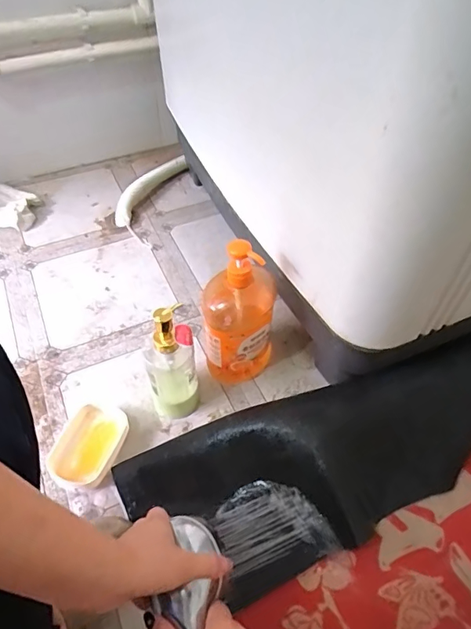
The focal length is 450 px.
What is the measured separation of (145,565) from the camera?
1.142 feet

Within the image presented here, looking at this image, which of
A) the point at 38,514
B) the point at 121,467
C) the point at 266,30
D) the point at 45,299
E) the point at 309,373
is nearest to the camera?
the point at 38,514

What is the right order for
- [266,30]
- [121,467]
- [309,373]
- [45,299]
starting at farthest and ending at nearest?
[266,30] → [45,299] → [309,373] → [121,467]

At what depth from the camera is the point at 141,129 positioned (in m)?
1.20

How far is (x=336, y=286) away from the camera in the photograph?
2.032 ft

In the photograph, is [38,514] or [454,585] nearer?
[38,514]

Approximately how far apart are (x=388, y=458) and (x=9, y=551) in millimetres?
504

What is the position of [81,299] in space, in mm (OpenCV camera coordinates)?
(-299, -28, 880)

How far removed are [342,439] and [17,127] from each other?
97.9 cm

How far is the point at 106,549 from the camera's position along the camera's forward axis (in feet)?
1.09

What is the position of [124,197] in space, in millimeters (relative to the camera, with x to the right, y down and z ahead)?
(-260, -273, 1057)

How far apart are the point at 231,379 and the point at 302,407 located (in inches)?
6.09

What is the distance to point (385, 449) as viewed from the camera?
2.097 ft

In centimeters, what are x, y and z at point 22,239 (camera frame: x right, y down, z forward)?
(-47.3, -16.6, 100.9)

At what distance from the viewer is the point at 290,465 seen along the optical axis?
63.0cm

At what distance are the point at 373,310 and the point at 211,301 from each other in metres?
0.23

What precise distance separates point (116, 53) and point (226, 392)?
790mm

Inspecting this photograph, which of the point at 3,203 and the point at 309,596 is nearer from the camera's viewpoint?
the point at 309,596

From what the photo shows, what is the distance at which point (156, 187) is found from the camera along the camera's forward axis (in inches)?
44.08

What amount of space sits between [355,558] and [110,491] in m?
0.35

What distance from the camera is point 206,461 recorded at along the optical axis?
65.2cm

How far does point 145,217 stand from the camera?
1045 mm

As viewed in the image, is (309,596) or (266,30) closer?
(309,596)
